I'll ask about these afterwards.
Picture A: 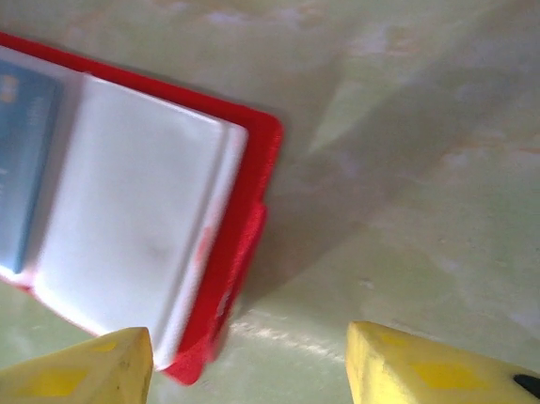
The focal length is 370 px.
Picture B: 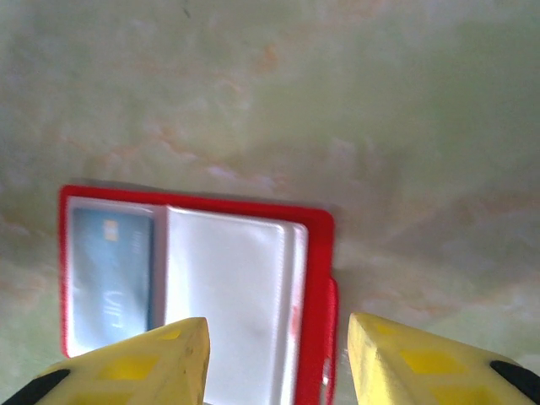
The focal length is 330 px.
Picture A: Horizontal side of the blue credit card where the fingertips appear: right
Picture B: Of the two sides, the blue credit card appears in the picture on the left.
